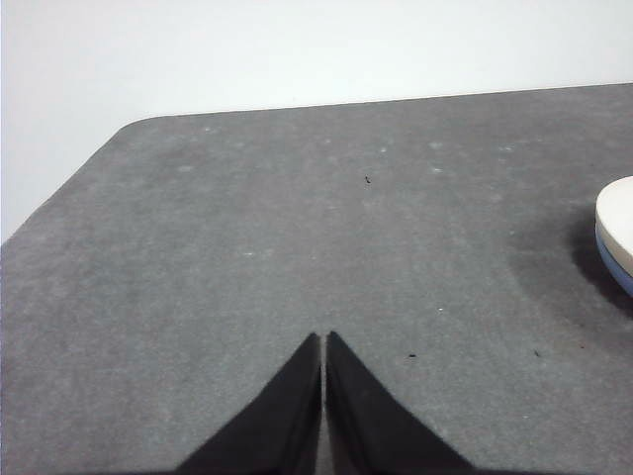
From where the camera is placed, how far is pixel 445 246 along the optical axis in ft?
1.191

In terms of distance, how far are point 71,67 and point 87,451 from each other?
61.4 centimetres

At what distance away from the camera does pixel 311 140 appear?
0.586m

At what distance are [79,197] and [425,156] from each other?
381mm

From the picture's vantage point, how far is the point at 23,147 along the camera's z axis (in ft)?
2.359

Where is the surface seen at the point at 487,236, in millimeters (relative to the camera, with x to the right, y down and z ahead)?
(135, -2, 372)

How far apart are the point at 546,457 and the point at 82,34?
2.402 feet

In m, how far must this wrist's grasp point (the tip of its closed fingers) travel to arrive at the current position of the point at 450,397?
0.150

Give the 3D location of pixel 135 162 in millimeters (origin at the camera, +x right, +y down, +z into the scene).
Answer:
(-232, -93, 555)

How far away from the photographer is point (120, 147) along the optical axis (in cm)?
60.6

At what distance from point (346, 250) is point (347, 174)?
14.7 cm

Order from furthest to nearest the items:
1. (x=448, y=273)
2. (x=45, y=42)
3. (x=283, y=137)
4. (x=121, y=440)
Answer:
1. (x=45, y=42)
2. (x=283, y=137)
3. (x=448, y=273)
4. (x=121, y=440)

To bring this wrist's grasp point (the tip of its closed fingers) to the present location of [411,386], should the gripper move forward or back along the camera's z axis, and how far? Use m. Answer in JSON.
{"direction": "forward", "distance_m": 0.128}

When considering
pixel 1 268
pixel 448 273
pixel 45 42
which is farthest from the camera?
pixel 45 42

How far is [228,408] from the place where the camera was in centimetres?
24.7

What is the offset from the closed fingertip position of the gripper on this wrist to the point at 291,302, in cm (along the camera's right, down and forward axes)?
(-2.4, 1.6, 19.5)

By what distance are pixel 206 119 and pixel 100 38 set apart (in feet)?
0.585

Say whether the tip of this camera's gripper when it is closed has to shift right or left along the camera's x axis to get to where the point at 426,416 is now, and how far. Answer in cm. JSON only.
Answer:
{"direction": "right", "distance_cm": 5.3}

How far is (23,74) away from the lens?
2.175ft

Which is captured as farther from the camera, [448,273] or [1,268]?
[1,268]

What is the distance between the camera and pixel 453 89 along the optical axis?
69.4cm

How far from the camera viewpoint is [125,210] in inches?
17.70

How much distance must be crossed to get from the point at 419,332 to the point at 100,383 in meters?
0.195

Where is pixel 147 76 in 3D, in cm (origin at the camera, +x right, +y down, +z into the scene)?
(-26.2, -24.0, 67.2)

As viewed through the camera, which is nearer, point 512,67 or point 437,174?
point 437,174

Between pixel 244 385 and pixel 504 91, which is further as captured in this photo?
pixel 504 91

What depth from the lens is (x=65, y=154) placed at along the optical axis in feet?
2.395
